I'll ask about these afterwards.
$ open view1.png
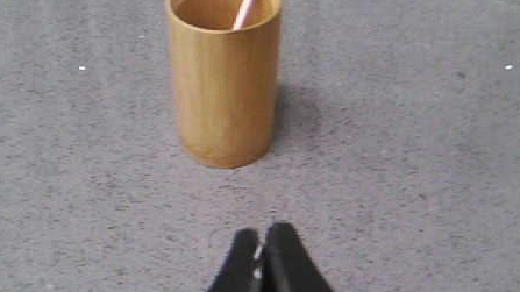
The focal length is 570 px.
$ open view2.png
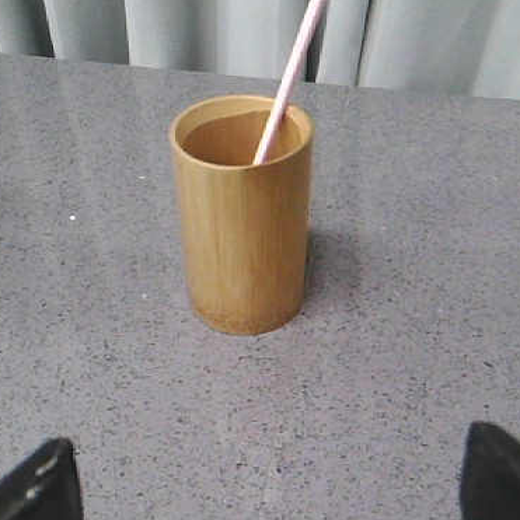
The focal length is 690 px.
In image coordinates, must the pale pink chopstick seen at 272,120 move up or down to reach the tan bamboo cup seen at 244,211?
down

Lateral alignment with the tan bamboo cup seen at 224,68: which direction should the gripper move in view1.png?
left

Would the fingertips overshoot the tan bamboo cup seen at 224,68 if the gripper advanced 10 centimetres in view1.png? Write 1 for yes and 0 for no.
0

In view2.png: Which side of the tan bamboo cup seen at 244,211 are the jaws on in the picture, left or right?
right

